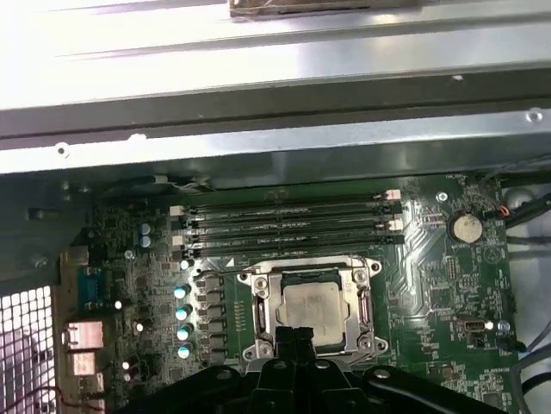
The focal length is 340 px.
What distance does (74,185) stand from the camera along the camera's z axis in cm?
18.6

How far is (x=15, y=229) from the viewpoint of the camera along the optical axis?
0.154 metres

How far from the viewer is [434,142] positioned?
0.103 meters

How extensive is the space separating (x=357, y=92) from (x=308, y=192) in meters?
0.150

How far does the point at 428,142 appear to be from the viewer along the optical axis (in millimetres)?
103

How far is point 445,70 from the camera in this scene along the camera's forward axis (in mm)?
272

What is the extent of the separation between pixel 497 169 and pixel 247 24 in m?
0.216

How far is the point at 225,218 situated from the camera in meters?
0.246

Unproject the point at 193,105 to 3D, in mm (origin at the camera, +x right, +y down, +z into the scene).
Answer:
(-23, -30, 99)

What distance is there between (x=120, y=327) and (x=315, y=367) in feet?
0.589

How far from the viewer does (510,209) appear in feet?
0.838

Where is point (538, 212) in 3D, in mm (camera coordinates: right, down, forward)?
(196, 1, 250)

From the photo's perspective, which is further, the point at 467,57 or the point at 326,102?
the point at 467,57

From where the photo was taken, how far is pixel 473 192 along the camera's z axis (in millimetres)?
244

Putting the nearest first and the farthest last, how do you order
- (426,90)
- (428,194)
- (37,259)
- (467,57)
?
1. (426,90)
2. (37,259)
3. (428,194)
4. (467,57)

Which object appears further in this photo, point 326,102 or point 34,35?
point 34,35

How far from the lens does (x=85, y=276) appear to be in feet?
0.787

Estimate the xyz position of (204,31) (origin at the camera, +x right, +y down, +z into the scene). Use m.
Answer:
(-0.057, -0.147, 0.279)

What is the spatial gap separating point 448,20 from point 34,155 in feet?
1.012

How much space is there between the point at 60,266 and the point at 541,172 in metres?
0.349

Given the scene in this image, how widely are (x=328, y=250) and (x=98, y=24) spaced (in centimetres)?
26.3

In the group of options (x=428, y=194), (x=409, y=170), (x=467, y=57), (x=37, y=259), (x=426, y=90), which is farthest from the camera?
(x=467, y=57)

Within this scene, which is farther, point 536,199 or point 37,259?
point 536,199
